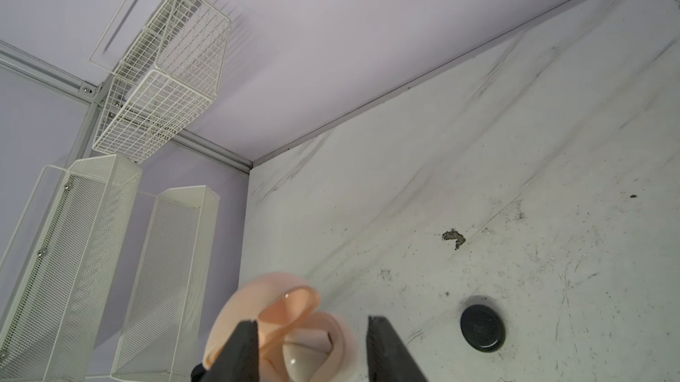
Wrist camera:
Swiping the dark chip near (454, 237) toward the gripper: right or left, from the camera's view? left
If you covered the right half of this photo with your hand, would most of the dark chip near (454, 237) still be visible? no
